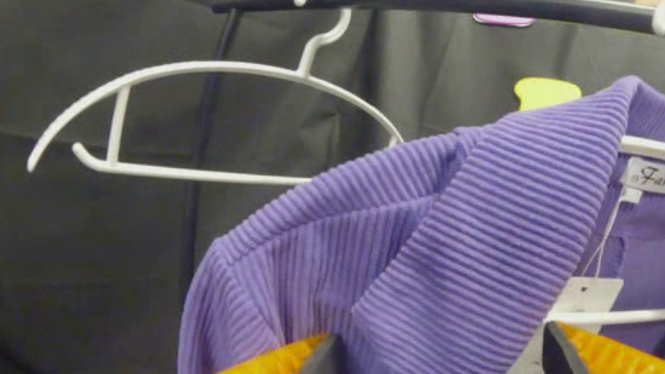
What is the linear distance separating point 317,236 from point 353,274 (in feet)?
0.069

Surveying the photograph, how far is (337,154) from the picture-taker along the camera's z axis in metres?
1.133

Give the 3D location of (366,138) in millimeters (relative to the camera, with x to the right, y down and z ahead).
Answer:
(94, -154, 1078)

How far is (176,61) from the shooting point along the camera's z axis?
81.2 centimetres

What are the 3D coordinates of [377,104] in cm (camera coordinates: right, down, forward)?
(12.0, -25.7, 103.8)

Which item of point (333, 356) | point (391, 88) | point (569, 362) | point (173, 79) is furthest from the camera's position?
point (391, 88)

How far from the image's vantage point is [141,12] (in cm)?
71.4

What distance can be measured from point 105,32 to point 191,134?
351mm

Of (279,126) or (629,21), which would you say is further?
(279,126)

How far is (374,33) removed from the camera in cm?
105.8

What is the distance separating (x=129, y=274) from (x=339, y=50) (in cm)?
91.0

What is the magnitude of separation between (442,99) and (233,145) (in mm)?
572

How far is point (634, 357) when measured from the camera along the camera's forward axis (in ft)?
0.285

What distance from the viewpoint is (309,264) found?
150 mm

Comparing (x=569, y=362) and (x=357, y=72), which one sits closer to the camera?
(x=569, y=362)

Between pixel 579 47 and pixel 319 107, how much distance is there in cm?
74.0

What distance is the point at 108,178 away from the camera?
2.612ft

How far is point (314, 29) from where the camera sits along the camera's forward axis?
3.280 ft

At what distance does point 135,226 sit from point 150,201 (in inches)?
3.30

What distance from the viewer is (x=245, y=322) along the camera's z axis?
14.4cm

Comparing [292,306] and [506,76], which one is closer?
[292,306]

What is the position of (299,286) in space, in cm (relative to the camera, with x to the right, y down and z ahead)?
(-1.4, 4.5, 15.1)

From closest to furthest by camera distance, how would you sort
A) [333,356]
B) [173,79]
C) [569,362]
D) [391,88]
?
1. [569,362]
2. [333,356]
3. [173,79]
4. [391,88]
